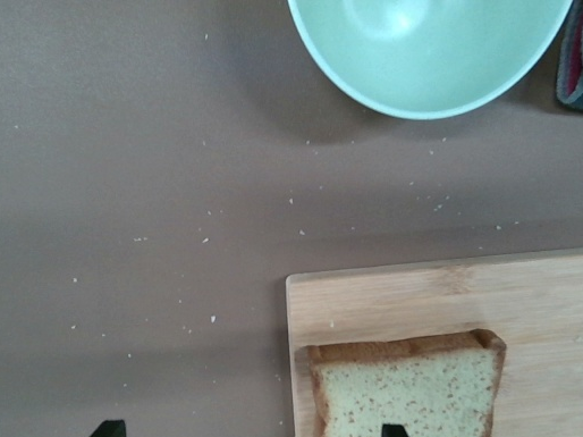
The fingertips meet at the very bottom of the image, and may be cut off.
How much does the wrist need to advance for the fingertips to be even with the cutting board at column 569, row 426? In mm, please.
The cutting board at column 569, row 426: 124 mm.
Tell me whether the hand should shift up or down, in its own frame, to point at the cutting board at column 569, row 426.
It's down in the gripper's frame.
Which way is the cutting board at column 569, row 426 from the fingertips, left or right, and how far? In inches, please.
For the cutting board at column 569, row 426: 8.1 in right.
